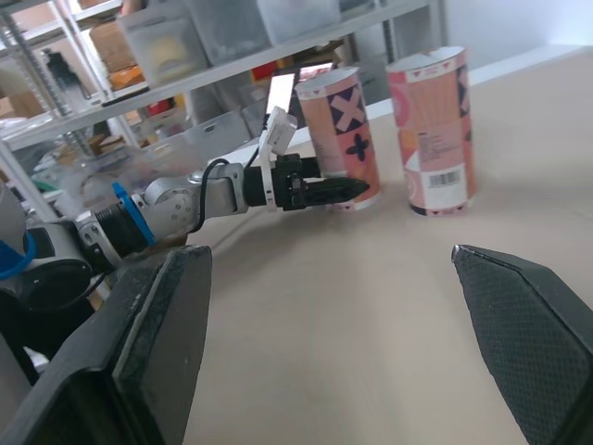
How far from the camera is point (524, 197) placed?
1.116ft

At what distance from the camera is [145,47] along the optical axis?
1074 mm

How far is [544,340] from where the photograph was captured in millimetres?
66

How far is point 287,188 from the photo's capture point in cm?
40.6

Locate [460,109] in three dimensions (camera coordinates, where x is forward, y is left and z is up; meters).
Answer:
(0.309, -0.138, 0.099)

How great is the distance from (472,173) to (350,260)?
0.14 metres

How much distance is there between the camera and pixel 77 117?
1.09 metres

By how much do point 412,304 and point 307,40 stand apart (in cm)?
92.5

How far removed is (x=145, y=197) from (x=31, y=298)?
15.4cm

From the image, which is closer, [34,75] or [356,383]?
[356,383]

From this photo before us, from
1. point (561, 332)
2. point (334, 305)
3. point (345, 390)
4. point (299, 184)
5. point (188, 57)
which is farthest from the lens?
point (188, 57)

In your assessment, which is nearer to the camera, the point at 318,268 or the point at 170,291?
the point at 170,291

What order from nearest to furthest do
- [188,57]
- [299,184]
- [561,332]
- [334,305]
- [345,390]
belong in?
[561,332], [345,390], [334,305], [299,184], [188,57]

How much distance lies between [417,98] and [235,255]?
0.25 meters

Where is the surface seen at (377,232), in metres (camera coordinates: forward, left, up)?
(0.370, -0.080, -0.007)

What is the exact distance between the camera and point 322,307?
30.1 centimetres

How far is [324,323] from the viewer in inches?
11.26

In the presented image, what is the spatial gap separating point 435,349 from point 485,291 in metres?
0.17

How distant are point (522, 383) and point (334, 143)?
0.33 meters

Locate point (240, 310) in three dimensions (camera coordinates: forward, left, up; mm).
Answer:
(333, 54, -78)

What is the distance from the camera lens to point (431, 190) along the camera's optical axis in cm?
34.4

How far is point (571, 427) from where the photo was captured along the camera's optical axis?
2.42 inches

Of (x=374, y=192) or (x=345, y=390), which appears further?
(x=374, y=192)
